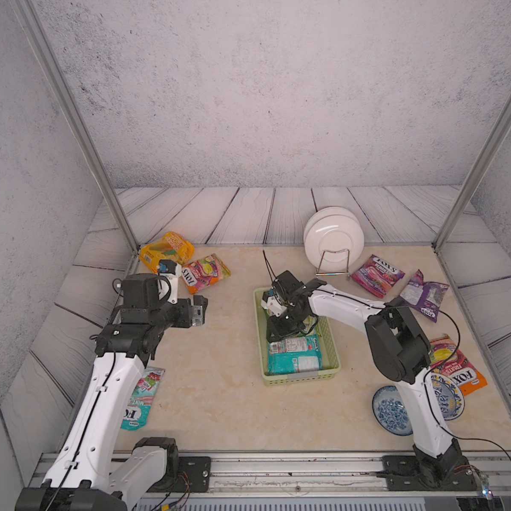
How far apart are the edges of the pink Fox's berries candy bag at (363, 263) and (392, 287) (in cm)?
12.6
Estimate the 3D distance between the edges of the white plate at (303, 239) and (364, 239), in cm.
19.9
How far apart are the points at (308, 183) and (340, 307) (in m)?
0.545
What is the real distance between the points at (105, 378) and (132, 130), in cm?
74.7
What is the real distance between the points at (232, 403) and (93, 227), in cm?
67.4
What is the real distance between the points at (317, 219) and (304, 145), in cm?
23.4
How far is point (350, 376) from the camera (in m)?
0.905
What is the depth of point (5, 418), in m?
0.663
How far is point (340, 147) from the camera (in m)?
0.969
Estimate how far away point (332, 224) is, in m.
1.052
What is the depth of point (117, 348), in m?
0.508
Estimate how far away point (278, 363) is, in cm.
90.3
